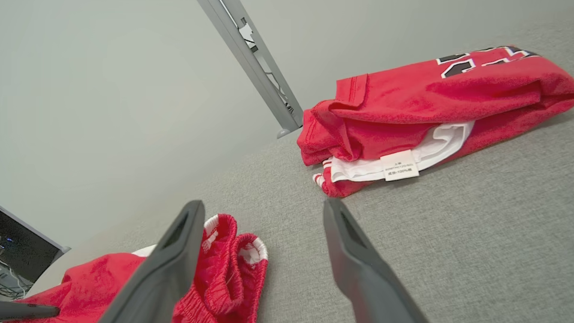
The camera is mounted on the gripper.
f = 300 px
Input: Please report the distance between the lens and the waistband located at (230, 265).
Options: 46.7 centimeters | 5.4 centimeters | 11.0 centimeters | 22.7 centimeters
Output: 22.7 centimeters
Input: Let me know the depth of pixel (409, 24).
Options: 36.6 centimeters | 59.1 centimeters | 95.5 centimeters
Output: 59.1 centimeters
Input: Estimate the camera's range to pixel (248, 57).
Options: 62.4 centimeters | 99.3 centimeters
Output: 62.4 centimeters
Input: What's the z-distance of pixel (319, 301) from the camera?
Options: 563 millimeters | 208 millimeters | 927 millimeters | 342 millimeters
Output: 208 millimeters
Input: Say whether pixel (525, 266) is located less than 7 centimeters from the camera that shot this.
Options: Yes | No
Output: No
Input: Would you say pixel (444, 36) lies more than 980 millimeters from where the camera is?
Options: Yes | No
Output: No
